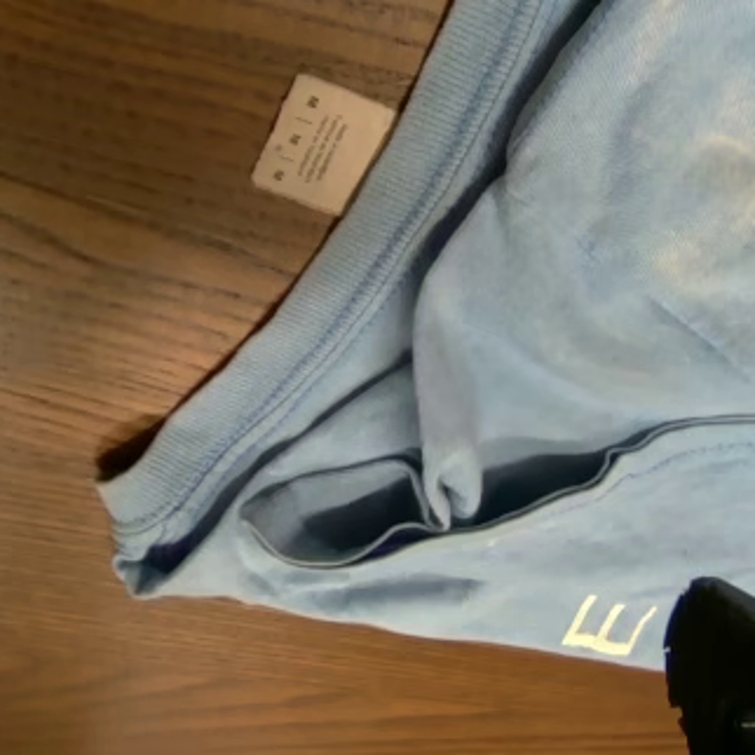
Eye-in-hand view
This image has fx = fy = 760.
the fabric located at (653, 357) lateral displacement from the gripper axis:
right by 88 mm
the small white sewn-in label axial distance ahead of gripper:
95 mm
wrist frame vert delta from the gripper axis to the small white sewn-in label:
up by 39 mm
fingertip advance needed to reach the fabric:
102 mm
